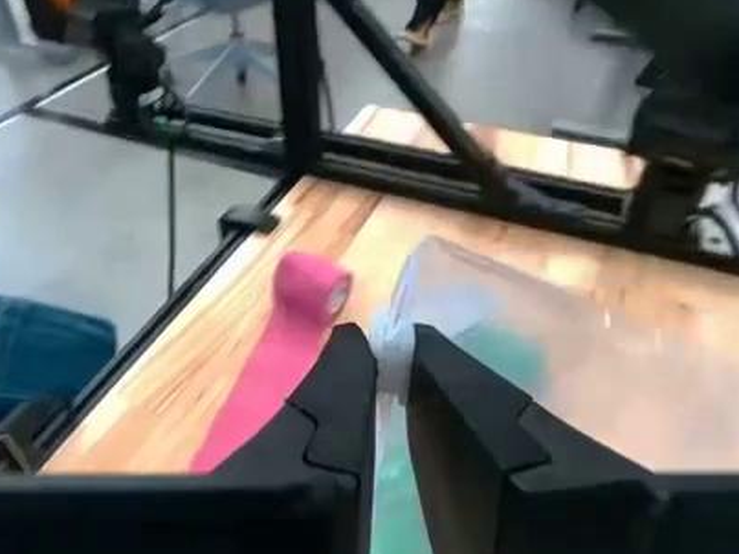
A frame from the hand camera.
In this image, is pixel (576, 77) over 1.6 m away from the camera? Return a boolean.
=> true
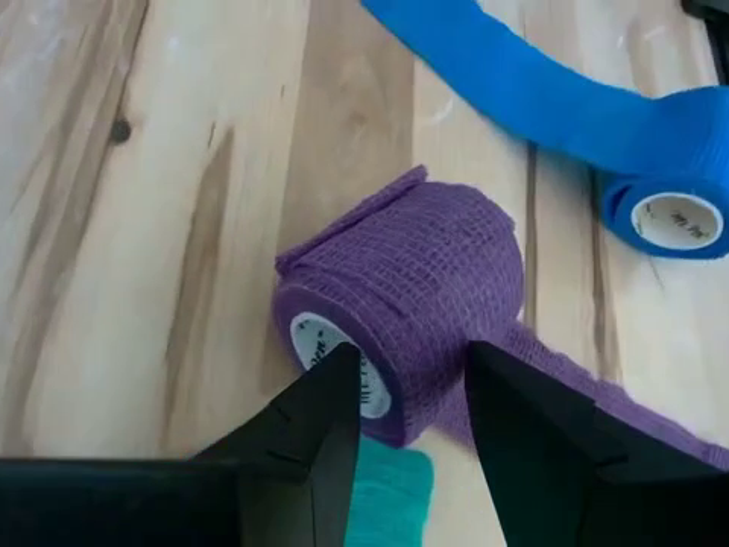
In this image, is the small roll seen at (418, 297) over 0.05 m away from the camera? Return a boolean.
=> true
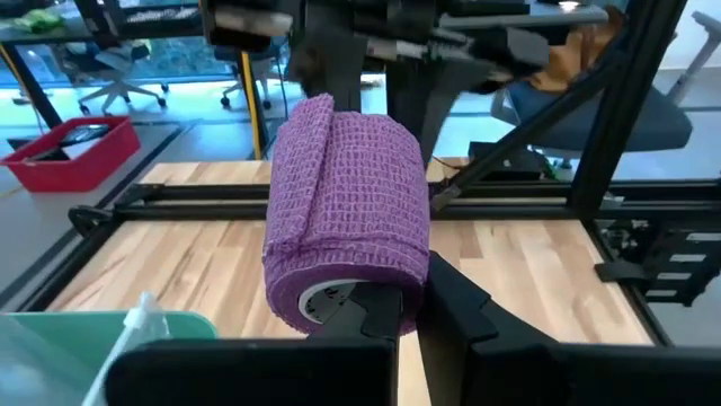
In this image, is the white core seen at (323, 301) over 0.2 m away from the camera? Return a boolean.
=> false
